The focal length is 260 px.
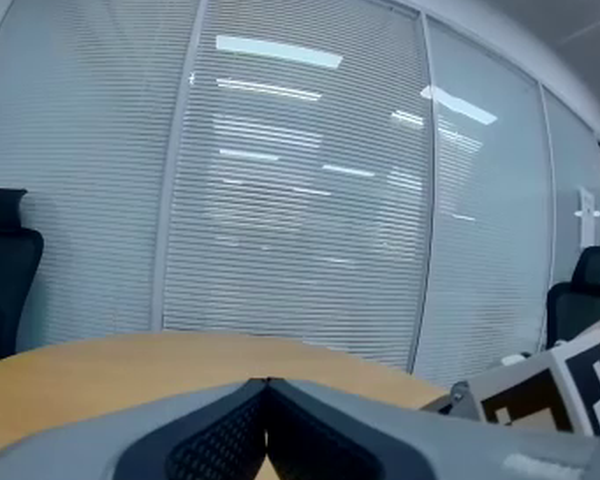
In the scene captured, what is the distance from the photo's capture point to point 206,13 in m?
0.930

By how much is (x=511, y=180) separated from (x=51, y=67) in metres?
2.406

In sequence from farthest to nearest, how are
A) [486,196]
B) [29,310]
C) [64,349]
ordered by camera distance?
[486,196] → [29,310] → [64,349]

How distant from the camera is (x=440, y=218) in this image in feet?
3.883

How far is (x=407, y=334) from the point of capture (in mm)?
1133

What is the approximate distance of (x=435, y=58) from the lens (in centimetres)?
123.6

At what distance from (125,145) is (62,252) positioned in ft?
1.585

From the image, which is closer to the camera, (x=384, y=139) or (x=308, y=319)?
(x=308, y=319)

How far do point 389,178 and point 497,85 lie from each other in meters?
1.156

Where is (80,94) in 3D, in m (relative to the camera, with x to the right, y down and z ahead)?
(-0.879, -0.614, 0.799)

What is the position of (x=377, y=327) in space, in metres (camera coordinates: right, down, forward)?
(0.335, 0.373, 1.092)

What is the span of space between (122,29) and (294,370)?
1.485 m

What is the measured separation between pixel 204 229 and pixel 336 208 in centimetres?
51.4

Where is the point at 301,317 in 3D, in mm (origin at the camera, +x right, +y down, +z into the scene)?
(9, 300, 1005)

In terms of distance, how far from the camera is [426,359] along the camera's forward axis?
45.54 inches

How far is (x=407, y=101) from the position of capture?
3.826ft

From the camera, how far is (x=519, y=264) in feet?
4.441

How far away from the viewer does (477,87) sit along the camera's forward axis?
1316 mm

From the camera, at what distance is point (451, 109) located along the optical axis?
4.060 feet

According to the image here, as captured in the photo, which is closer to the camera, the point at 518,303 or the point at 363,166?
the point at 363,166

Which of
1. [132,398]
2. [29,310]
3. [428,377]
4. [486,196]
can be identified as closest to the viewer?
[132,398]

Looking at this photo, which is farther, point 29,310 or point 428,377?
point 428,377

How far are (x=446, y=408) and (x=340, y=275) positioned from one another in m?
0.875
